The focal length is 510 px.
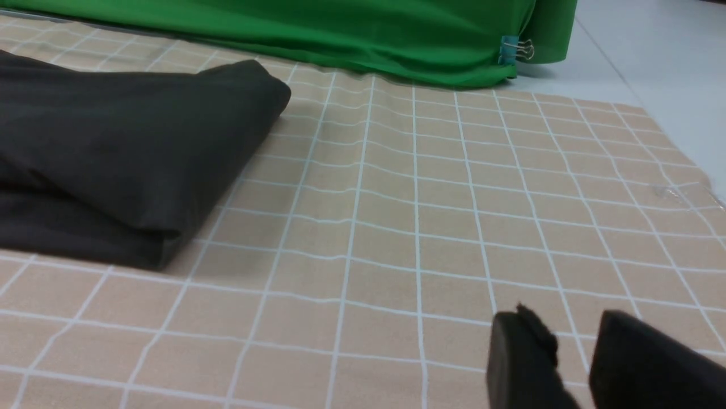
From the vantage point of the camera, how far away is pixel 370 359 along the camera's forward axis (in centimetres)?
28.4

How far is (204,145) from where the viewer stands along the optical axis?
36.1 centimetres

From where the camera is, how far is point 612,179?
48.1cm

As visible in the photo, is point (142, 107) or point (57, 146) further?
point (142, 107)

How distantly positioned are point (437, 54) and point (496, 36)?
0.261 feet

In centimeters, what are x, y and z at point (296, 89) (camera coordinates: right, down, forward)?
(-8.5, -13.6, 56.2)

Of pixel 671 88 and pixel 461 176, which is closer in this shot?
pixel 461 176

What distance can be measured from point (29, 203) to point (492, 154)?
37.7 centimetres

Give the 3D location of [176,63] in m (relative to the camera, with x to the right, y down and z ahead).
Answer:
(-0.220, -0.168, 0.576)

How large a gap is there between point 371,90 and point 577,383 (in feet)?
1.26

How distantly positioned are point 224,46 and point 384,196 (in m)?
0.34

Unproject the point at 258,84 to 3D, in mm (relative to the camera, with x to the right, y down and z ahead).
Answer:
(-103, -114, 458)

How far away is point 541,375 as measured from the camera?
0.286 ft

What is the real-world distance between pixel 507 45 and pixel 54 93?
0.51 metres

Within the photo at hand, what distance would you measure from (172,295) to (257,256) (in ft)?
0.19

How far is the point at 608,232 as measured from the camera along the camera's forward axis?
0.41m

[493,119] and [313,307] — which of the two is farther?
[493,119]

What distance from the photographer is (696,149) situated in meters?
0.56

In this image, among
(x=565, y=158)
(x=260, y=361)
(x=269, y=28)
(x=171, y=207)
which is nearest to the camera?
(x=260, y=361)

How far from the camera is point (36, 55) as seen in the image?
55.0 centimetres

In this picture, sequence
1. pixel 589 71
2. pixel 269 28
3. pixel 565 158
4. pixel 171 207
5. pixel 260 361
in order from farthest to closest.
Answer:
pixel 589 71, pixel 269 28, pixel 565 158, pixel 171 207, pixel 260 361

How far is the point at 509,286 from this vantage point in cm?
34.6

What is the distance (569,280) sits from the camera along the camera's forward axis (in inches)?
14.10
